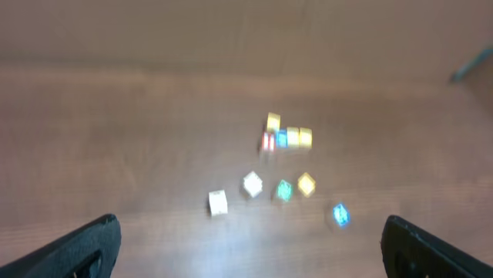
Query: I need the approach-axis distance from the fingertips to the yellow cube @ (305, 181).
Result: approx. 363 millimetres
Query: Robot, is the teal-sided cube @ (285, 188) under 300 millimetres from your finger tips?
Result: no
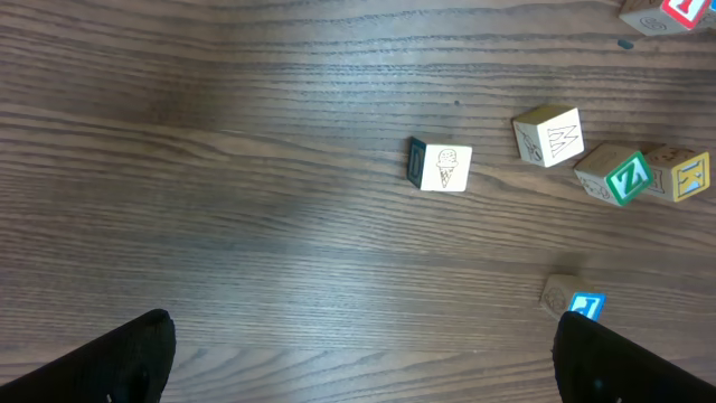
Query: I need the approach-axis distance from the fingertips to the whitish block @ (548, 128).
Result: approx. 156 millimetres
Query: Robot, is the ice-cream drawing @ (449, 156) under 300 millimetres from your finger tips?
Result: yes
